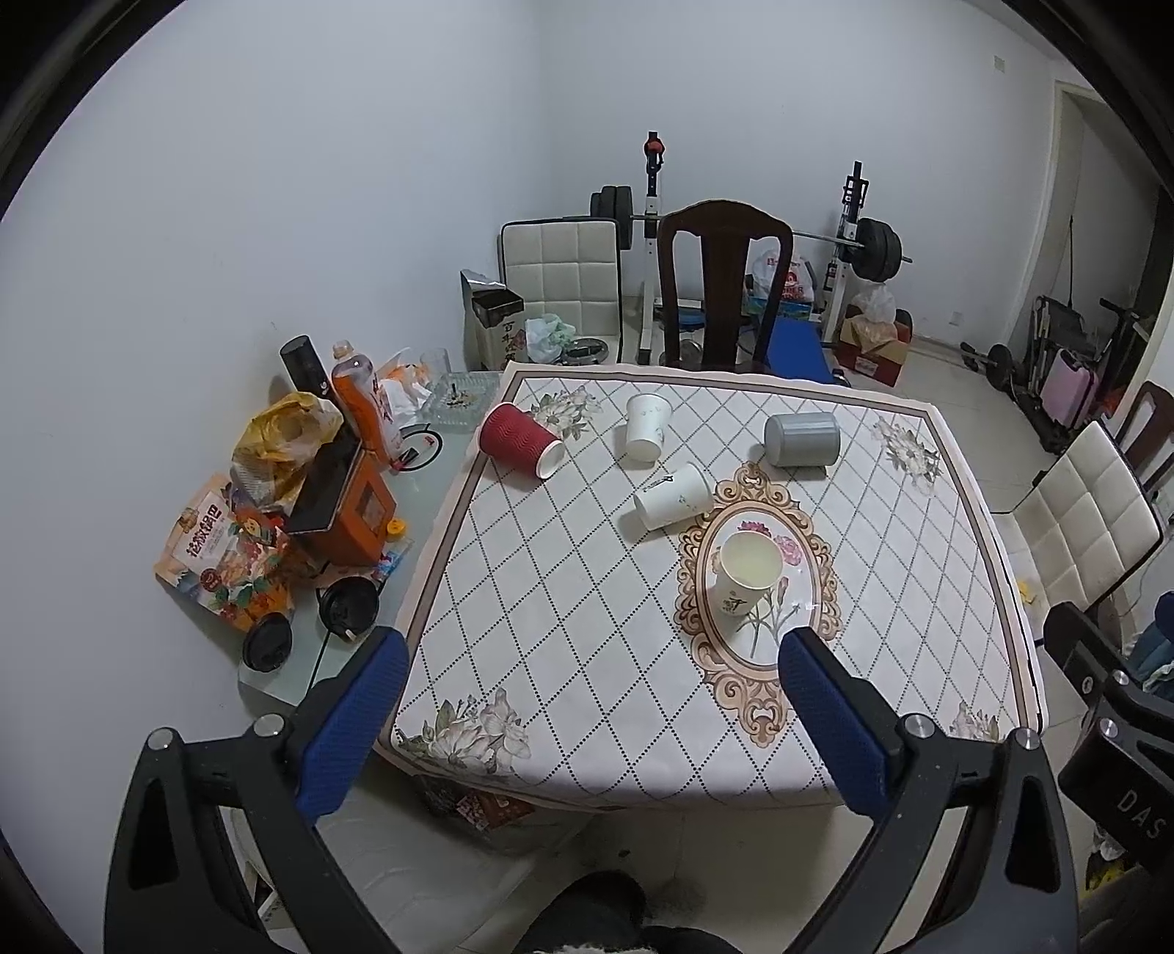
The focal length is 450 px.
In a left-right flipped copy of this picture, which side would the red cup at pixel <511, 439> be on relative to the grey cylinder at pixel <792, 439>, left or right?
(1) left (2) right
2

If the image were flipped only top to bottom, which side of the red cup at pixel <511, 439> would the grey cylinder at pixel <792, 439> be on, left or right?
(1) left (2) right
2

